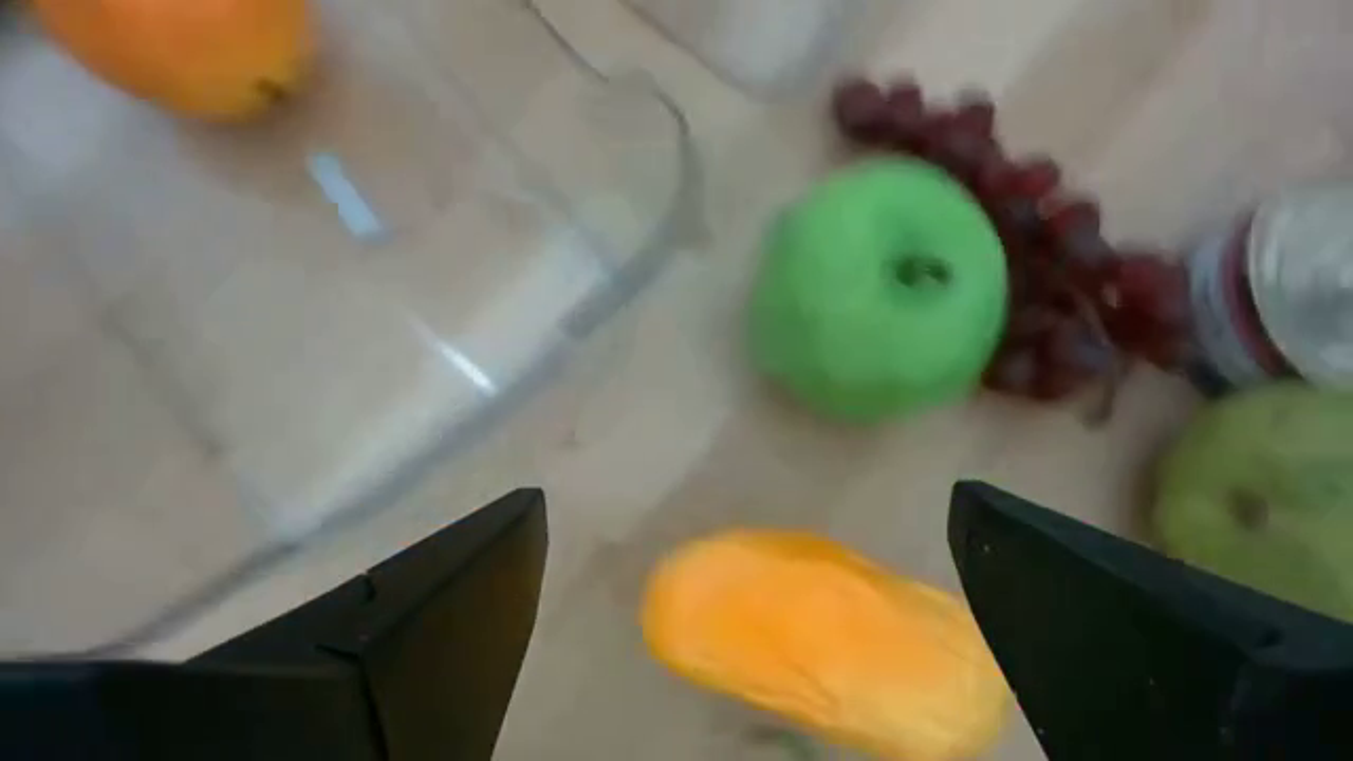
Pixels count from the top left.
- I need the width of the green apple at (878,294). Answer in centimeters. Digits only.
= 7.5
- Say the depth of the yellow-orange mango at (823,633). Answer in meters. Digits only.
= 0.204
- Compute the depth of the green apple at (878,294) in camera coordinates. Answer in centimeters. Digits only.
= 19.4
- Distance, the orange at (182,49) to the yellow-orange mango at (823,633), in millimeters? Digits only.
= 269
